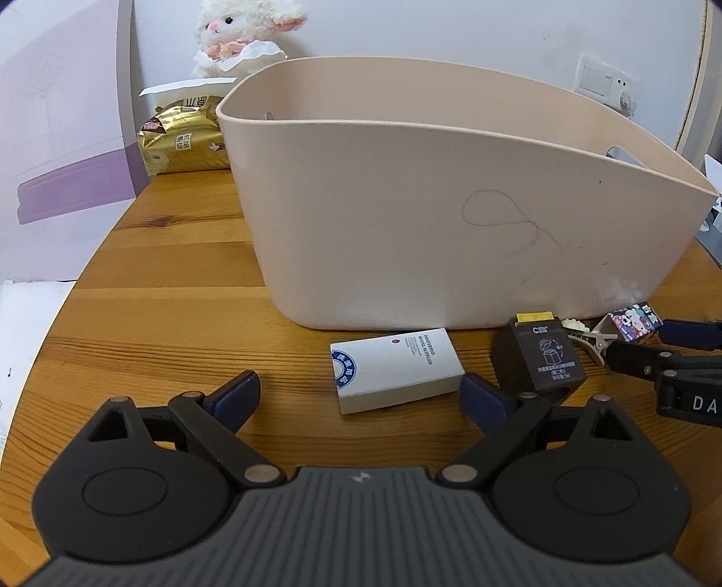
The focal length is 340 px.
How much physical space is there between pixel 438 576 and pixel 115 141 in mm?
605

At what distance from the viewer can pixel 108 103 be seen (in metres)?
0.348

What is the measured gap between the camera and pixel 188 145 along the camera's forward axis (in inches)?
11.78

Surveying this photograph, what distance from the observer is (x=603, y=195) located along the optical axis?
0.102 meters

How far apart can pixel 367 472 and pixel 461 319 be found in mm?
115

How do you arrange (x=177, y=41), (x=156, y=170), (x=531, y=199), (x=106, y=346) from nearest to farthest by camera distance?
1. (x=531, y=199)
2. (x=106, y=346)
3. (x=156, y=170)
4. (x=177, y=41)

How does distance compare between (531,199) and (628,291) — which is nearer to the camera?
(531,199)

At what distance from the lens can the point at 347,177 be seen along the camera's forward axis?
10.1 cm

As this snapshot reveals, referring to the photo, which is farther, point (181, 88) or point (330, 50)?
point (330, 50)

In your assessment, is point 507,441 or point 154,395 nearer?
point 507,441

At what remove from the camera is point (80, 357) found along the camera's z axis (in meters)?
0.159

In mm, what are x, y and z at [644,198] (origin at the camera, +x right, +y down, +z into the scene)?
(120, -41, 102)

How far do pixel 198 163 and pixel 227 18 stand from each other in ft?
0.677

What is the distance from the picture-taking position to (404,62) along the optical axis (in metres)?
0.228

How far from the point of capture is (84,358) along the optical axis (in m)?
0.159

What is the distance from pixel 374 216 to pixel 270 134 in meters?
0.044

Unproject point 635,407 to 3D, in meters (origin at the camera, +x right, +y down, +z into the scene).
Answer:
(0.165, 0.069, 0.145)

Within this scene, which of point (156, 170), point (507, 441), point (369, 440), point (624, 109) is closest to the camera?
point (507, 441)

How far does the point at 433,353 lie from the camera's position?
157mm

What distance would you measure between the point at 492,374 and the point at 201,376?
0.154 meters

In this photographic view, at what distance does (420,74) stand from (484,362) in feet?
0.754

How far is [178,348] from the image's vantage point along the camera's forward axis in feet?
0.562

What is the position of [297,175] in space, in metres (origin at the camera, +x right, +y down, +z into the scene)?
(-0.021, -0.037, 0.101)
